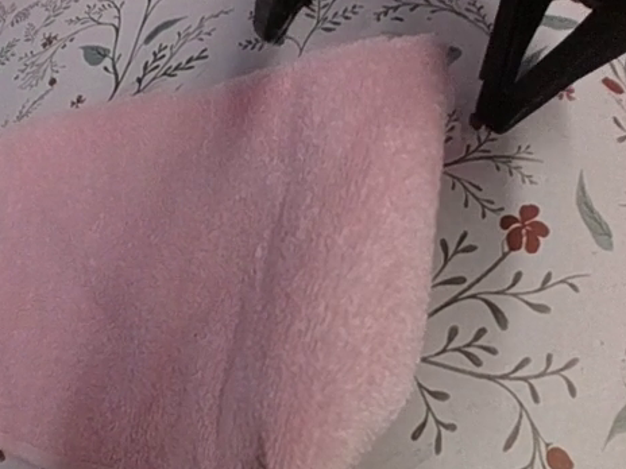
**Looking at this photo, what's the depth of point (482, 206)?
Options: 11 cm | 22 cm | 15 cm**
15 cm

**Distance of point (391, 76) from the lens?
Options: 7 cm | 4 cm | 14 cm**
14 cm

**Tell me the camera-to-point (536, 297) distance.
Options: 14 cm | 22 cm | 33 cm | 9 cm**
14 cm

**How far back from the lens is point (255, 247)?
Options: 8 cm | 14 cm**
14 cm

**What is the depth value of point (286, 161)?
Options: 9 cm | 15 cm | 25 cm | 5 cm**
15 cm

